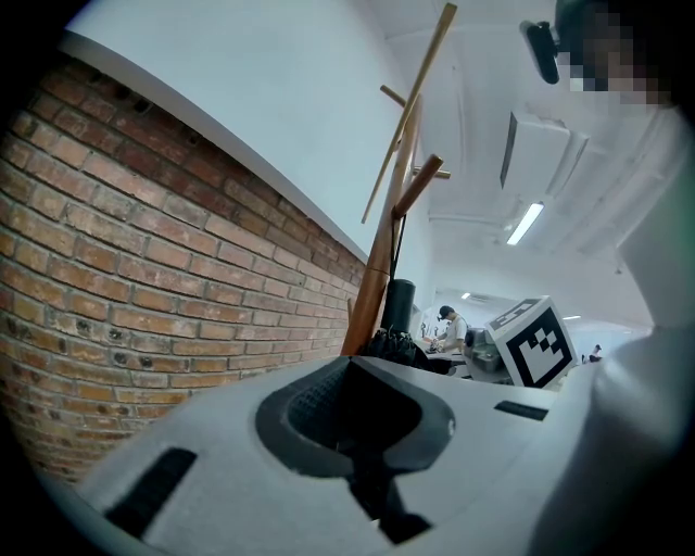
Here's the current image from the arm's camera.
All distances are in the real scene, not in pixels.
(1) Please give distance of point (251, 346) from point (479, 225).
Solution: 3213 mm
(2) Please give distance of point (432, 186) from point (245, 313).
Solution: 2809 mm
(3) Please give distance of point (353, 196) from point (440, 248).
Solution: 3526 mm
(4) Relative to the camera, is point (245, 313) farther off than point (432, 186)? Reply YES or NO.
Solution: NO
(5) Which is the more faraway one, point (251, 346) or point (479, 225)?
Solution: point (479, 225)
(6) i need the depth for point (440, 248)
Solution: 3457 mm
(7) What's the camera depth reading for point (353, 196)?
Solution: 632 mm
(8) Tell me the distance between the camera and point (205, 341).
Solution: 373 mm
